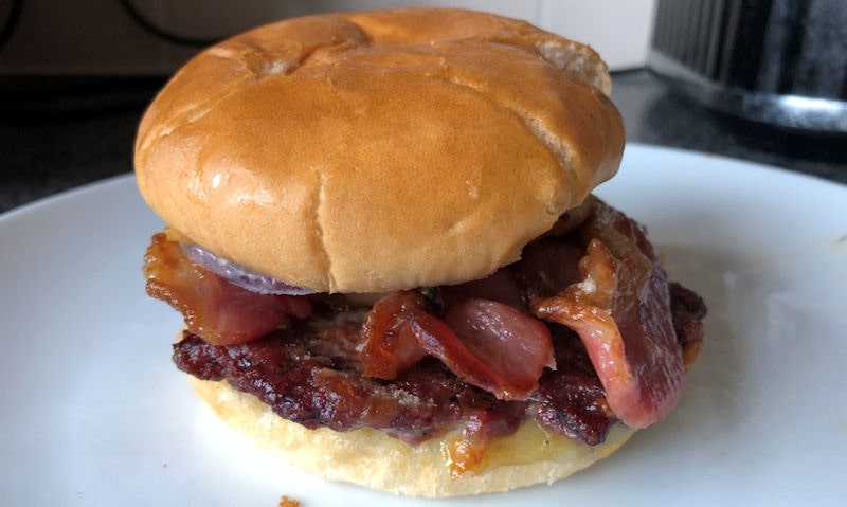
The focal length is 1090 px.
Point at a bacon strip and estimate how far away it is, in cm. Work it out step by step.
Location: (624, 320)
Opposite edges: (596, 201), (649, 423)
Apparent span = √((649 − 596)² + (423 − 201)²) = 228 px
Physical span ≈ 4.9 cm
Distance from the camera = focal length × physical span / apparent span = 1090 × 4.9 / 228 = 23.4 cm
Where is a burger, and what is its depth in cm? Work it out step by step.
Location: (410, 250)
Opposite edges: (156, 97), (668, 411)
Apparent span = √((668 − 156)² + (411 − 97)²) = 601 px
Physical span ≈ 12.6 cm
Distance from the camera = focal length × physical span / apparent span = 1090 × 12.6 / 601 = 22.9 cm
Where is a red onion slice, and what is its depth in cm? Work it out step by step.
Location: (240, 273)
Opposite edges: (182, 249), (312, 293)
Apparent span = √((312 − 182)² + (293 − 249)²) = 137 px
Physical span ≈ 3.0 cm
Distance from the camera = focal length × physical span / apparent span = 1090 × 3.0 / 137 = 23.9 cm
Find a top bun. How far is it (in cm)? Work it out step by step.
Location: (377, 144)
Opposite edges: (136, 165), (623, 127)
Apparent span = √((623 − 136)² + (165 − 127)²) = 488 px
Physical span ≈ 9.8 cm
Distance from the camera = focal length × physical span / apparent span = 1090 × 9.8 / 488 = 21.9 cm
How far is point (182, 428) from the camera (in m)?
0.253
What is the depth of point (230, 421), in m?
0.246
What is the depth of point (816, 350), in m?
0.276
